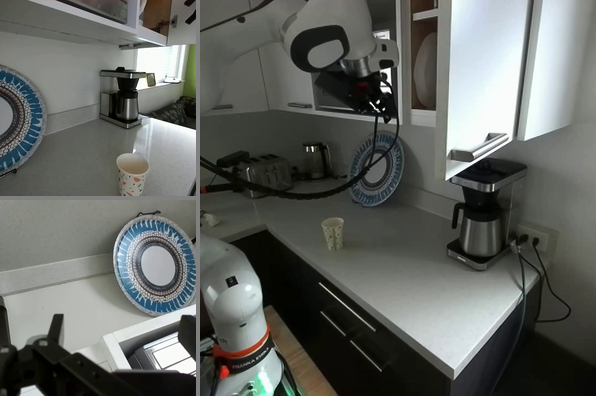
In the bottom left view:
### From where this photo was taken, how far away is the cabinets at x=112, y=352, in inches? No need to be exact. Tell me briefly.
Looking through the camera, the cabinets at x=112, y=352 is about 12 inches away.

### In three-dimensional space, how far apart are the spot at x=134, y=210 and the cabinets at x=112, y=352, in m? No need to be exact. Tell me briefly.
Taking depth into account, the spot at x=134, y=210 and the cabinets at x=112, y=352 are 0.69 meters apart.

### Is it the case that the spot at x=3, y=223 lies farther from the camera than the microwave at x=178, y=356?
Yes.

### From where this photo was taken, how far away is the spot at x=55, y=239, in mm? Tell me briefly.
The camera is separated from the spot at x=55, y=239 by 788 millimeters.

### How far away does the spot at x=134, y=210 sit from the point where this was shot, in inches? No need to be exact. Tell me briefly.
Looking through the camera, the spot at x=134, y=210 is about 33 inches away.

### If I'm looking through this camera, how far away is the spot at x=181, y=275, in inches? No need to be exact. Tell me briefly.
From where the picture was taken, the spot at x=181, y=275 is about 37 inches away.

